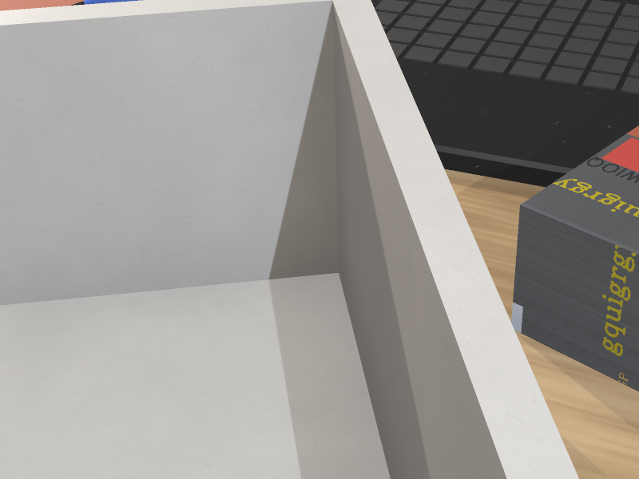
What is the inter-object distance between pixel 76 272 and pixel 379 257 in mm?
155

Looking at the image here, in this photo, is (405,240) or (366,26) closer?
(405,240)

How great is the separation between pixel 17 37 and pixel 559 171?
246 mm

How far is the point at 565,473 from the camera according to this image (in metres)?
0.23

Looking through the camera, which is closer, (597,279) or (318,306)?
(597,279)

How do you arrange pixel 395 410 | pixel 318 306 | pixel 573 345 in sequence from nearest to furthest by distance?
pixel 395 410 → pixel 573 345 → pixel 318 306

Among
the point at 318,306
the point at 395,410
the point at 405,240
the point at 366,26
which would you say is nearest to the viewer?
the point at 405,240

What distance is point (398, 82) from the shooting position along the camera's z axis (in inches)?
14.59

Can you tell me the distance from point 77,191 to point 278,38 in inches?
3.78

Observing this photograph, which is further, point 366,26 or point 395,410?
point 366,26

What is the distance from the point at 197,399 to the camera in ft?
1.40

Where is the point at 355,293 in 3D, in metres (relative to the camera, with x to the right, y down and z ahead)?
(0.013, 0.020, 0.442)

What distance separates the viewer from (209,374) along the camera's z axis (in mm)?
439

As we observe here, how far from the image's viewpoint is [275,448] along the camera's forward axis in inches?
15.98

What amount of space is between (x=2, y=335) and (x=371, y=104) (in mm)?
187

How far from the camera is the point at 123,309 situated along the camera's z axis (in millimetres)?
474

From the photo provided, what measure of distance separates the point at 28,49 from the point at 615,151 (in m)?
0.22

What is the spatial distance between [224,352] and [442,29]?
0.943ft

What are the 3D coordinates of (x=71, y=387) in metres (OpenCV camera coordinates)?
(-0.089, 0.053, 0.435)

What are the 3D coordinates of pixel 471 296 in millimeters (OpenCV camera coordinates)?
(35, 13, 277)

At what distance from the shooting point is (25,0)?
0.55m

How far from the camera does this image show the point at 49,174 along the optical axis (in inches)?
17.72

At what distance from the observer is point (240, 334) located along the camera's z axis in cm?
45.9
